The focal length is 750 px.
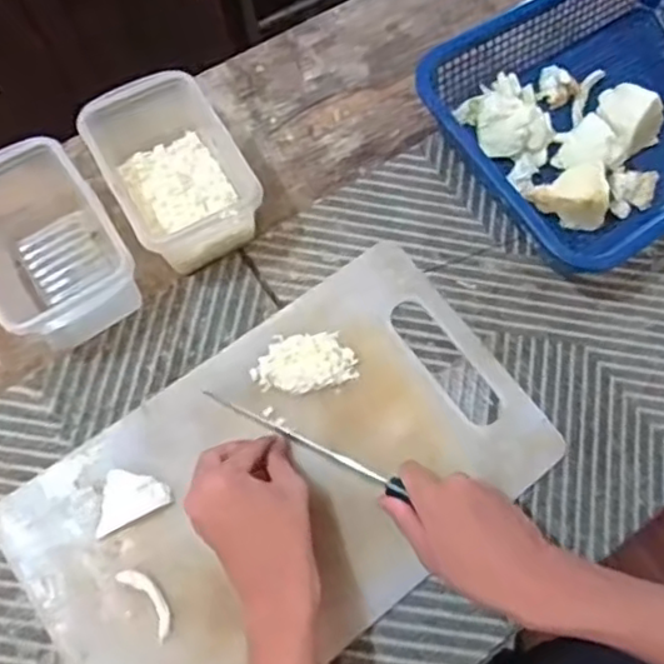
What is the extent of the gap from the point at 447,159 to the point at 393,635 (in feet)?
1.382

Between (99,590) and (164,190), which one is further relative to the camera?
(164,190)

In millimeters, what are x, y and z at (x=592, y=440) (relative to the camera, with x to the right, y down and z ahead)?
(224, 92, 631)

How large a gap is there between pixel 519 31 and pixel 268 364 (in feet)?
1.326

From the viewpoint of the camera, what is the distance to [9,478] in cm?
63.9

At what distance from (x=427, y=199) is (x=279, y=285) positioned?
161mm

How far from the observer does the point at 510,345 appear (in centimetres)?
65.7

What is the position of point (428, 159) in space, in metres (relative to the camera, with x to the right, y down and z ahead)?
(0.095, -0.170, 0.712)

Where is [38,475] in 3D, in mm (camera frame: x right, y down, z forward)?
(-228, 110, 635)

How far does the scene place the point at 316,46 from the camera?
0.769 meters

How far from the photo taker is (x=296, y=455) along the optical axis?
0.627 metres

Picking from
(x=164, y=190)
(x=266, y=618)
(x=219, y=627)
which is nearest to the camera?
(x=266, y=618)

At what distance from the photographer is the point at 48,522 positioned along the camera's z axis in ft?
2.020

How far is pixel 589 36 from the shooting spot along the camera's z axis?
73.3 centimetres

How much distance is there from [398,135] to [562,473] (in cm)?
35.7

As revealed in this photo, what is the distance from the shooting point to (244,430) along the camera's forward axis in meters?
0.630

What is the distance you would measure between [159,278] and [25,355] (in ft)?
0.414

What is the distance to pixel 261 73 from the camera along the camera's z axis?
2.507 feet

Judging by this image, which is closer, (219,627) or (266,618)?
(266,618)

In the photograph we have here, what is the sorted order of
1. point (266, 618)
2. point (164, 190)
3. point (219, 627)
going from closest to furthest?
1. point (266, 618)
2. point (219, 627)
3. point (164, 190)

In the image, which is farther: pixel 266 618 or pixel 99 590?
pixel 99 590

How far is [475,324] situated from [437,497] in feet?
0.581

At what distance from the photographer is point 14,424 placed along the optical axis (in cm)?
65.4
